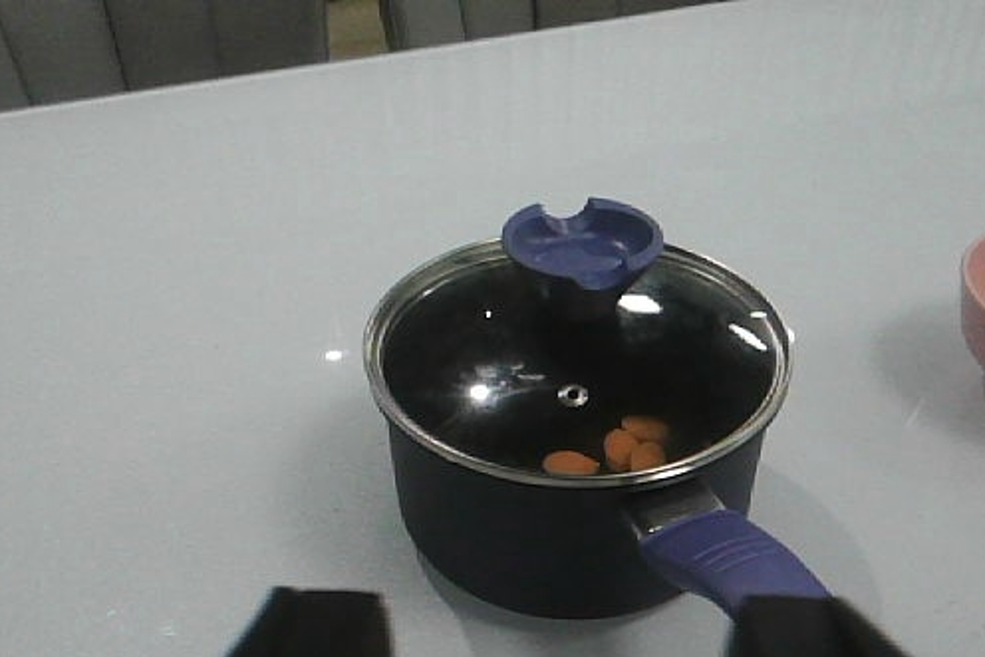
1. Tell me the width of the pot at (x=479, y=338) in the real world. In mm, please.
Somewhere near 153 millimeters.
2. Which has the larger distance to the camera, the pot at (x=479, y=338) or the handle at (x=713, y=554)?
That's the pot.
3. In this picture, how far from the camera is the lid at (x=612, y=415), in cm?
It's about 46.6 centimeters away.
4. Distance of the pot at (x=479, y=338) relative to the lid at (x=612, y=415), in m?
Estimated: 0.073 meters.
